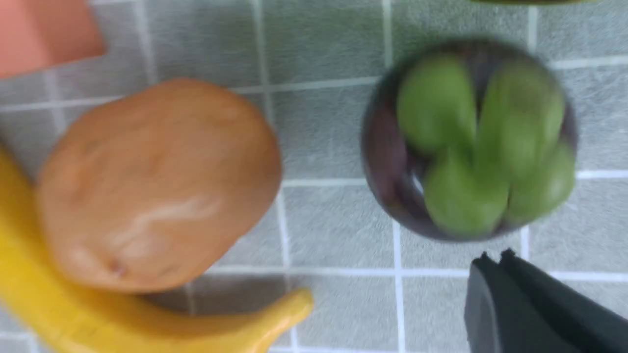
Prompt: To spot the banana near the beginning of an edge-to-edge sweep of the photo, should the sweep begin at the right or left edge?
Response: left

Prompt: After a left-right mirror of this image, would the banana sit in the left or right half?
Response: right

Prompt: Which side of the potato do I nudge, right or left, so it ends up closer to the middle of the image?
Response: left

